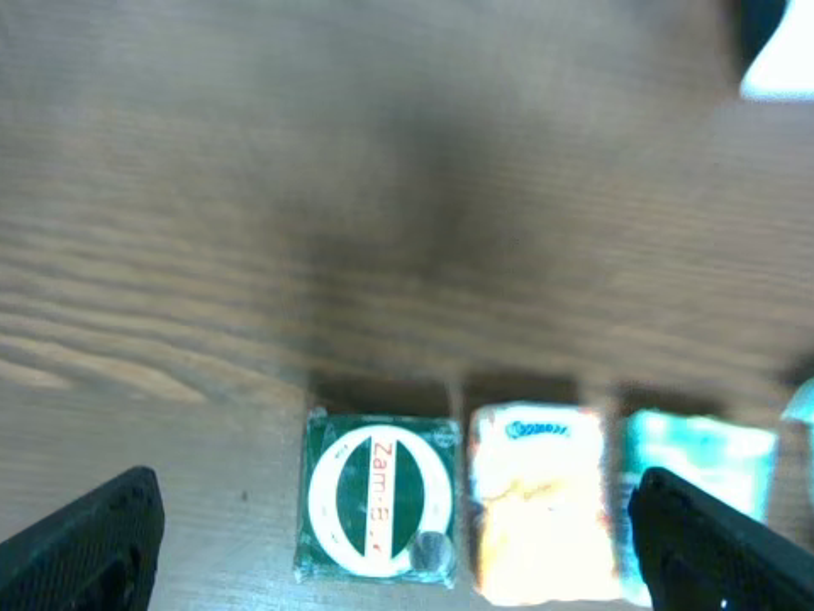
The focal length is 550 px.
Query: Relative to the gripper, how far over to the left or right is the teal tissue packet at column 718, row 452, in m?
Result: Right by 0.131 m
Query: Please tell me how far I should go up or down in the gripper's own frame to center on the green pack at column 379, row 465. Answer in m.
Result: Down by 0.079 m
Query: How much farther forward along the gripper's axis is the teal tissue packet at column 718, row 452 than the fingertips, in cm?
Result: About 10.1 cm
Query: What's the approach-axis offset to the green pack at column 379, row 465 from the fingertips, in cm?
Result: About 9.6 cm
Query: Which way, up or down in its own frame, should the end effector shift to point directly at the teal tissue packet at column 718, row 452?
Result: Down
